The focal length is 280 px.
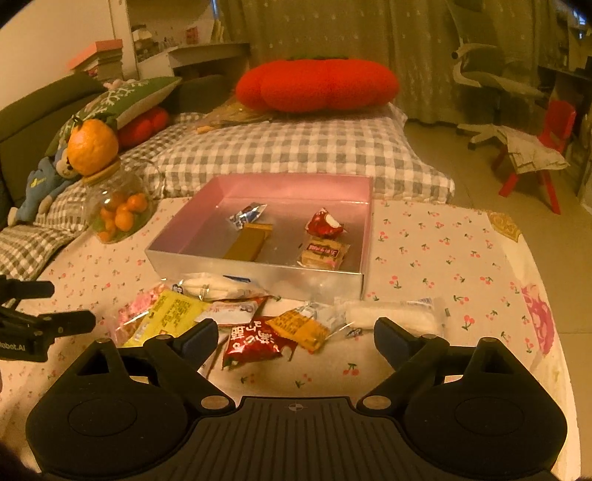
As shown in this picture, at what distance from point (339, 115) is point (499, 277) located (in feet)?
1.507

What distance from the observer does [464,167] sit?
1.196 meters

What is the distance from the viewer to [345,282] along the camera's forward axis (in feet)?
0.803

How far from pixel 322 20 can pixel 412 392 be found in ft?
7.039

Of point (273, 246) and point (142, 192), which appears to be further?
point (142, 192)

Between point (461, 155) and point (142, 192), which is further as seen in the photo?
point (461, 155)

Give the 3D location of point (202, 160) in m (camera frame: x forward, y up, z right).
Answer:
(0.471, 0.175, -0.175)

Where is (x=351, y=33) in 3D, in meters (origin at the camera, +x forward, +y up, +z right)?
(1.415, 1.516, 0.372)

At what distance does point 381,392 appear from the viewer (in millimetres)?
61

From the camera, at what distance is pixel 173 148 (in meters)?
0.520

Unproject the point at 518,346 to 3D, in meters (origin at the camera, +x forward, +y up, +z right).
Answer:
(0.194, -0.090, 0.217)

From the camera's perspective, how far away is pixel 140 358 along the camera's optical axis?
0.075 m

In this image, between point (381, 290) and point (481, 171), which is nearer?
point (381, 290)

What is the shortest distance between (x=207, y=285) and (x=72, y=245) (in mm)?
386

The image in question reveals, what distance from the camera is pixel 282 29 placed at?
151.5cm

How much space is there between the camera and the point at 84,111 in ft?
1.788

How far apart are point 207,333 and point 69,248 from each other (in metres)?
0.504

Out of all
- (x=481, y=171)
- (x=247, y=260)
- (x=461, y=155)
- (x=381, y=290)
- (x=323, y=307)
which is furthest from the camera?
(x=461, y=155)

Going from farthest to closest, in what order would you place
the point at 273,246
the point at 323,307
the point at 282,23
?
the point at 282,23 > the point at 273,246 > the point at 323,307

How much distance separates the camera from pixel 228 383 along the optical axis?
0.705 feet

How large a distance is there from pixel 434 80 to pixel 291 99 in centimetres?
167.7

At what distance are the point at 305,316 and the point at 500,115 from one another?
77.47 inches

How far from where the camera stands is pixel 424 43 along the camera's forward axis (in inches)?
51.38
